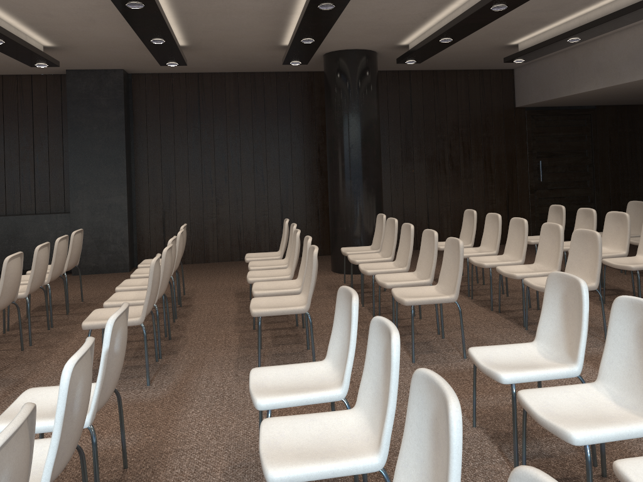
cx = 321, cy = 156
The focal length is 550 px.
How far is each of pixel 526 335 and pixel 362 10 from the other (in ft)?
11.6

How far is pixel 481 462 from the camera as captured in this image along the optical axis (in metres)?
2.80

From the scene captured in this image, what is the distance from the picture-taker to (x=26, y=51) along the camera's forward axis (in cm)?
610

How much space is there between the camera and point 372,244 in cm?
711

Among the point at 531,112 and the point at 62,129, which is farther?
the point at 531,112

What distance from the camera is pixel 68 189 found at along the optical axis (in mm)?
8776

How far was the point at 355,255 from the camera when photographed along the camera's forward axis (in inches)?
253

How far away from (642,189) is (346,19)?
7384mm

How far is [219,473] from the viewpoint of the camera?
2.79 m

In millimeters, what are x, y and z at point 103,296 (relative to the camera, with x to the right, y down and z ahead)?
(-2725, 1760, 6892)

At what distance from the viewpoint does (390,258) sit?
6159 millimetres

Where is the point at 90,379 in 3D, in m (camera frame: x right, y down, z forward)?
(-0.88, 0.85, 2.10)

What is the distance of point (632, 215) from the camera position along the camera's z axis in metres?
7.56

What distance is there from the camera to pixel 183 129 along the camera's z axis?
907 cm

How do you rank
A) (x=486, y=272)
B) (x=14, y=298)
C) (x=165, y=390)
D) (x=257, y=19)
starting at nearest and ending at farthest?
(x=165, y=390) < (x=14, y=298) < (x=257, y=19) < (x=486, y=272)

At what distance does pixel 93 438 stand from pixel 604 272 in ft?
16.8

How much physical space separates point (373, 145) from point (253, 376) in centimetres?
524

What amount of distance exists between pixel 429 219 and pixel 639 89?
381 cm

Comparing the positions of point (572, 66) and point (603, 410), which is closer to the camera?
point (603, 410)

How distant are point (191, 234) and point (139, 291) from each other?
13.6 feet

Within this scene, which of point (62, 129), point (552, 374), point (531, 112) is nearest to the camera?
point (552, 374)

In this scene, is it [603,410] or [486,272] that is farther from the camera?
[486,272]

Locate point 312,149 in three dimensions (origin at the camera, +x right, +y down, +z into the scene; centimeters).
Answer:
(-16, -12, 938)
